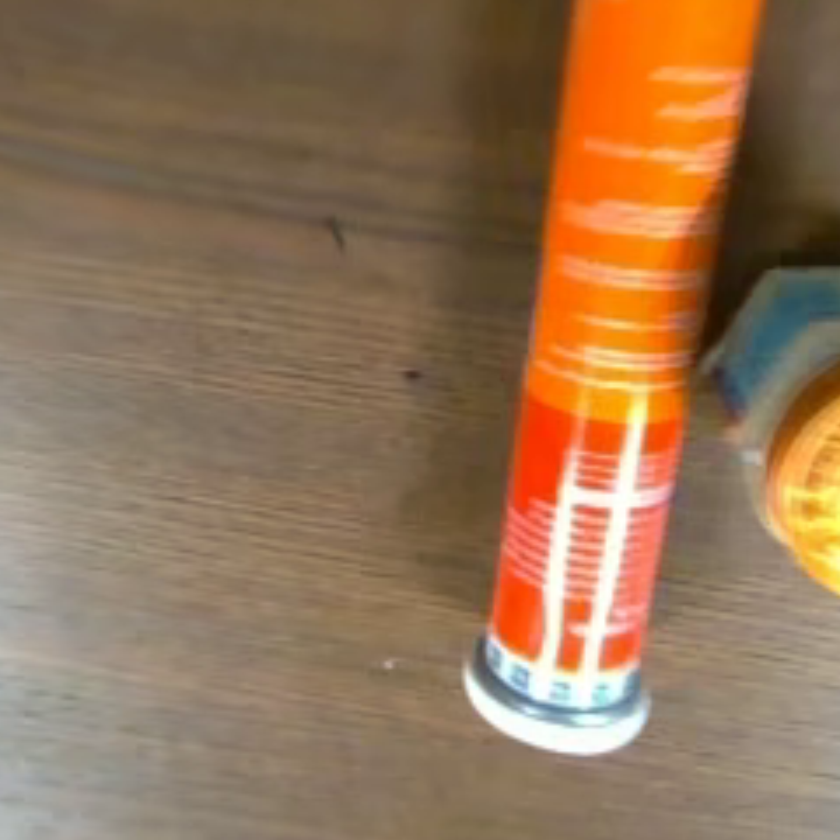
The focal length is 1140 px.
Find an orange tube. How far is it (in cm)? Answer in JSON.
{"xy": [666, 1], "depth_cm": 15.7}
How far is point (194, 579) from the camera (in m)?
0.232
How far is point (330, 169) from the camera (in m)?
0.200
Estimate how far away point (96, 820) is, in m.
0.257
